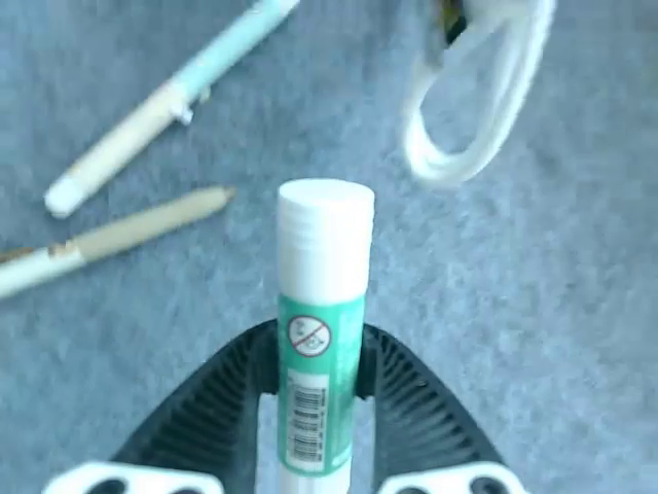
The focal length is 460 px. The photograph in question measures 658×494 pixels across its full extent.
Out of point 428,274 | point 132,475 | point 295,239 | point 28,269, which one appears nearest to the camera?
point 132,475

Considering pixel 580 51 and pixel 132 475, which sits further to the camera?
pixel 580 51

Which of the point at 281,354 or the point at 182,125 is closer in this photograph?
the point at 281,354

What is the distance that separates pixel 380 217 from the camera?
220 mm

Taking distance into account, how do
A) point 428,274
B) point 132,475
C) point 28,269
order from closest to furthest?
1. point 132,475
2. point 28,269
3. point 428,274

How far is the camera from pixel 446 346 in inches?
8.95

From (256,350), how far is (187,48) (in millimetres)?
146

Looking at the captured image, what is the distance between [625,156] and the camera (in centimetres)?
24.6

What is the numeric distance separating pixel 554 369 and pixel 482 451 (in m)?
0.178

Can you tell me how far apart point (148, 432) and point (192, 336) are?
4.83 inches

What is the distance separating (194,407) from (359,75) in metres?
0.169

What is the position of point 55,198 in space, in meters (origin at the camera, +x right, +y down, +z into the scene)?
(-0.115, -0.019, 0.186)

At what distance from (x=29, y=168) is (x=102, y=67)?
0.166ft

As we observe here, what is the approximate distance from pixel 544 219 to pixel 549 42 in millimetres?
89

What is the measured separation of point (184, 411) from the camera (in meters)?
0.091

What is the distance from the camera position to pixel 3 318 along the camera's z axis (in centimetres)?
18.7

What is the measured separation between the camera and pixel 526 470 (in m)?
0.235

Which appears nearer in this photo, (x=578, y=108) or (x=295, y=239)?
(x=295, y=239)

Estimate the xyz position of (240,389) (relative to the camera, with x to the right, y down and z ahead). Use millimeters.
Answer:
(-22, 31, 101)

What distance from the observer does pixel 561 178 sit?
0.782ft

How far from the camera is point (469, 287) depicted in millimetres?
230

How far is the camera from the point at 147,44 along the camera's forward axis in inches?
7.70

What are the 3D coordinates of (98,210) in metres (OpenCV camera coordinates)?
(-0.101, -0.015, 0.194)
